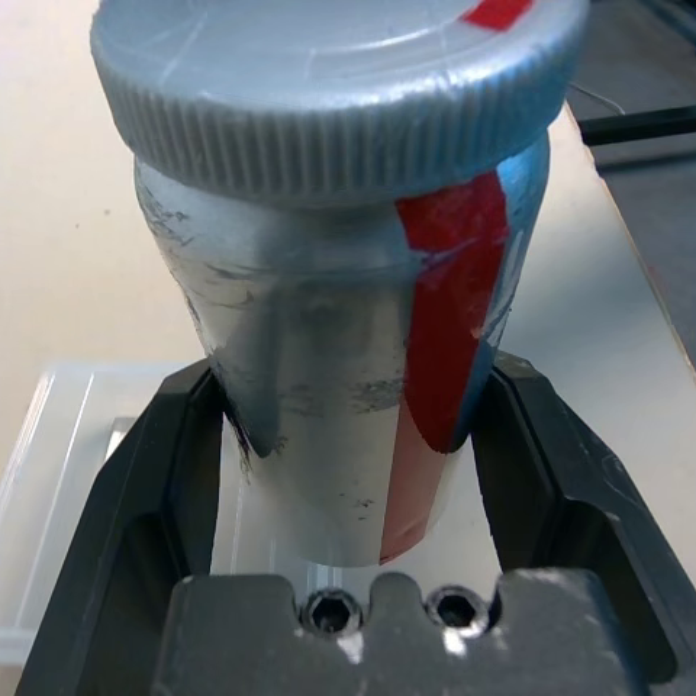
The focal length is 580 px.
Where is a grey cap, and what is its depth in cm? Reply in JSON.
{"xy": [295, 102], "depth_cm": 5.5}
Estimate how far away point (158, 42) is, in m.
0.062
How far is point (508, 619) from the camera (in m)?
0.063
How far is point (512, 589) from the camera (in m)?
0.066
